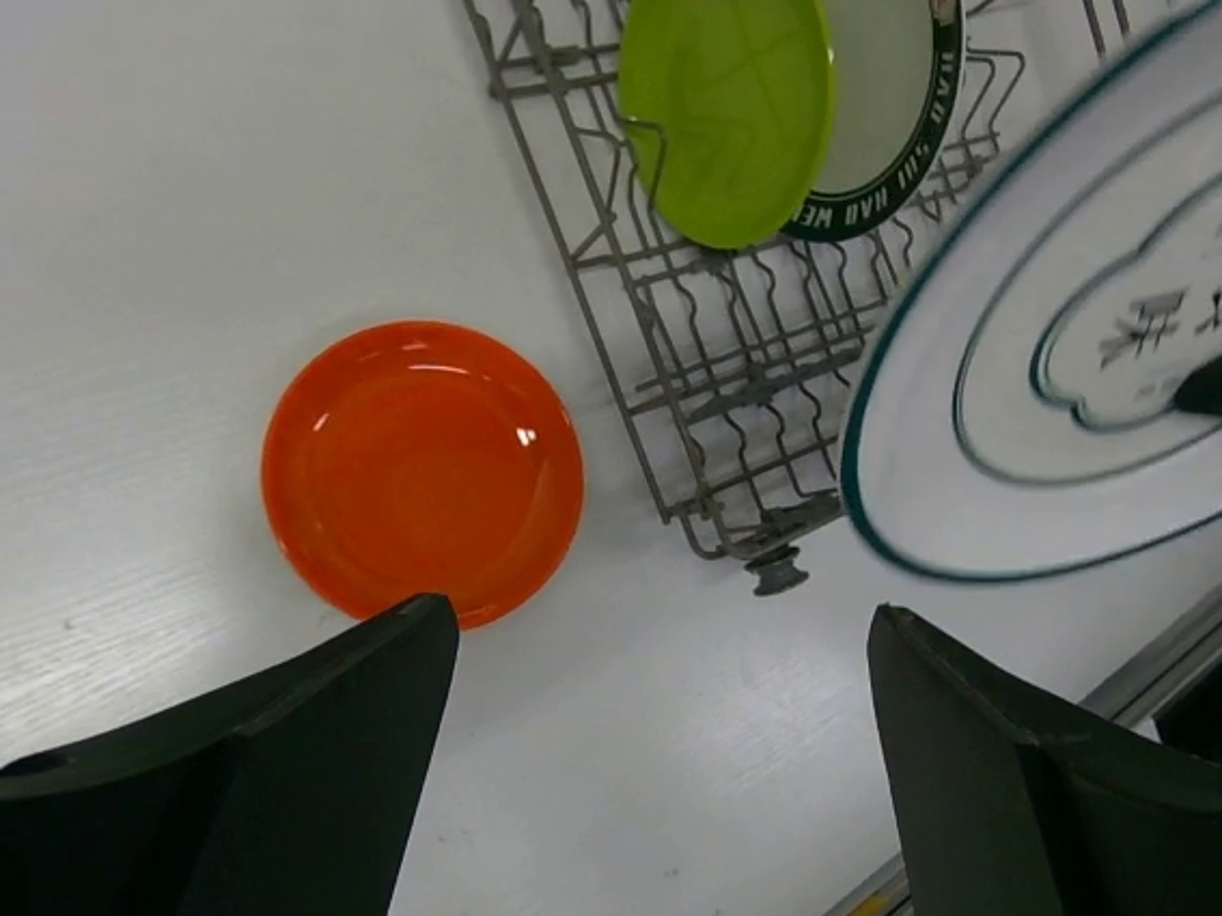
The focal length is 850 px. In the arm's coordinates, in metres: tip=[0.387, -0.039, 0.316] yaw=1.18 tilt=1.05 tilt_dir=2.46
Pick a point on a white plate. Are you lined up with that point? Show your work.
White plate: at (1190, 205)
Spot straight below the gripper: (414, 611)
Offset right in the image ≈ 0.098 m
Offset up in the image ≈ 0.082 m
Image right, in the arm's axes = (cos(yaw), sin(yaw)) = (cos(1.18), sin(1.18)) = (0.381, 0.925)
Image up, in the arm's axes = (-sin(yaw), cos(yaw)) = (-0.925, 0.381)
Move = offset right * image right + offset up * image up = 0.098 * (0.381, 0.925) + 0.082 * (-0.925, 0.381) = (-0.039, 0.122) m
Target = tip + move = (0.387, -0.039) + (-0.039, 0.122) = (0.348, 0.083) m
Distance to move = sqrt((-0.039)^2 + 0.122^2) = 0.128 m
Lined up (within 0.02 m)? 0.128 >= 0.02, so no
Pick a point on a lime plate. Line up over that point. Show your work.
Lime plate: at (725, 80)
Spot straight below the gripper: (414, 611)
Offset right in the image ≈ 0.128 m
Offset up in the image ≈ 0.266 m
Image right, in the arm's axes = (cos(yaw), sin(yaw)) = (cos(1.18), sin(1.18)) = (0.381, 0.925)
Image up, in the arm's axes = (-sin(yaw), cos(yaw)) = (-0.925, 0.381)
Move = offset right * image right + offset up * image up = 0.128 * (0.381, 0.925) + 0.266 * (-0.925, 0.381) = (-0.197, 0.220) m
Target = tip + move = (0.387, -0.039) + (-0.197, 0.220) = (0.190, 0.181) m
Distance to move = sqrt((-0.197)^2 + 0.220^2) = 0.295 m
Lined up already (within 0.02 m)? 0.295 >= 0.02, so no
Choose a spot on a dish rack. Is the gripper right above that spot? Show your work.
Dish rack: at (729, 350)
Spot straight below the gripper: (414, 611)
Offset right in the image ≈ 0.176 m
Offset up in the image ≈ 0.156 m
Image right, in the arm's axes = (cos(yaw), sin(yaw)) = (cos(1.18), sin(1.18)) = (0.381, 0.925)
Image up, in the arm's axes = (-sin(yaw), cos(yaw)) = (-0.925, 0.381)
Move = offset right * image right + offset up * image up = 0.176 * (0.381, 0.925) + 0.156 * (-0.925, 0.381) = (-0.077, 0.222) m
Target = tip + move = (0.387, -0.039) + (-0.077, 0.222) = (0.310, 0.183) m
Distance to move = sqrt((-0.077)^2 + 0.222^2) = 0.235 m
Lined up (within 0.02 m)? 0.235 >= 0.02, so no
